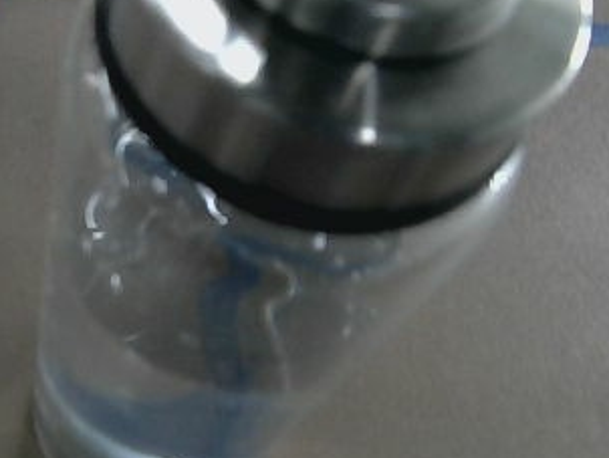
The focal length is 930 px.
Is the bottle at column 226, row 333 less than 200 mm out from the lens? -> yep
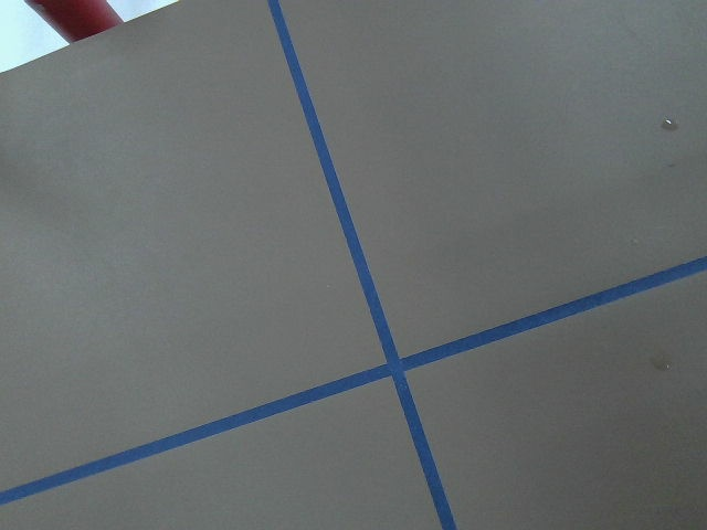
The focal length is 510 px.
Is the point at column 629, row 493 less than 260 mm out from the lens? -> nope
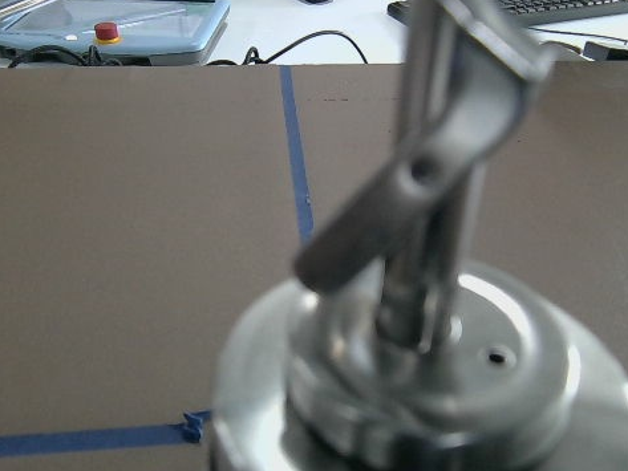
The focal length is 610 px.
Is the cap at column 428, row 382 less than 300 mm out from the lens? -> yep
